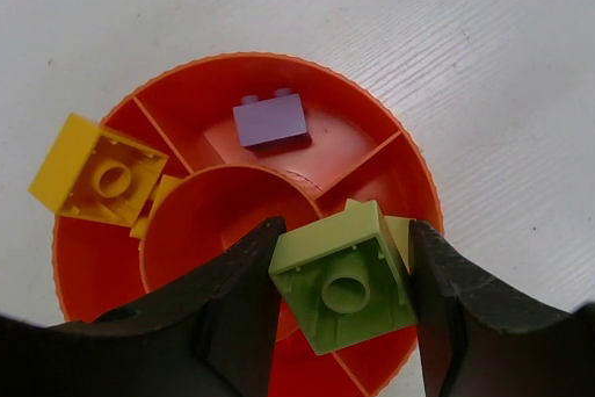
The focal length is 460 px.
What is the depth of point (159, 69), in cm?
26.5
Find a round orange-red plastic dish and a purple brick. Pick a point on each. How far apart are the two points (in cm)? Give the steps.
Round orange-red plastic dish: pixel (191, 108), depth ≈ 20.2 cm
Purple brick: pixel (274, 120), depth ≈ 20.8 cm
Difference in the image plane ≈ 3.6 cm
Depth difference = 20.8 − 20.2 = 0.6 cm
Total distance = √(difference in the image plane² + depth difference²) = √(3.6² + 0.6²) = 3.6 cm
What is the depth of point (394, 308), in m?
0.133
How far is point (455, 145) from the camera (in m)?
0.272
